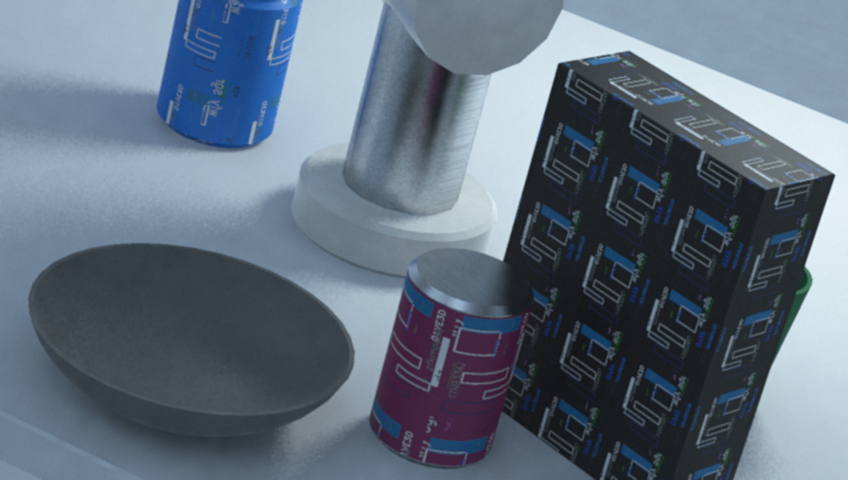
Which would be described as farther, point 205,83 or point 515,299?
point 205,83

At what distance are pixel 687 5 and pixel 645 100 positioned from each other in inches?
113.76

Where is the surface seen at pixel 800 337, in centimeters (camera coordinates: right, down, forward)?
(25.4, 6.6, 183.0)

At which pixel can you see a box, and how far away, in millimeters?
(654, 271), 1539 millimeters

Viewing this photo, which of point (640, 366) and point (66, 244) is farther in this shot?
point (66, 244)

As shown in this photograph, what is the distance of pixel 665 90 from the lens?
1.565m

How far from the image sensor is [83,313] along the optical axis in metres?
1.598

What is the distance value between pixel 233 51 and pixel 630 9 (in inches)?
99.94

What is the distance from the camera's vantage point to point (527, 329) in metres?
1.619

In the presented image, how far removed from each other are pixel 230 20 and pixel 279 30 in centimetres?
3.6

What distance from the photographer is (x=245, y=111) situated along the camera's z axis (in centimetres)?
186.6

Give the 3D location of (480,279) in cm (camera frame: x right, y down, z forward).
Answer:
(3.2, 2.3, 154.9)

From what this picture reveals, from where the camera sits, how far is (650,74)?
5.190 feet

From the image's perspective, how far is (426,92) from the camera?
173.7 centimetres

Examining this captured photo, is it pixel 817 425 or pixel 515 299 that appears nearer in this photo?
pixel 515 299

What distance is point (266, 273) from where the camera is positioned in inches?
64.58

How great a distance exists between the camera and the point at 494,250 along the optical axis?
1.838 meters

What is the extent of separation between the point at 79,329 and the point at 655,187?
0.347m
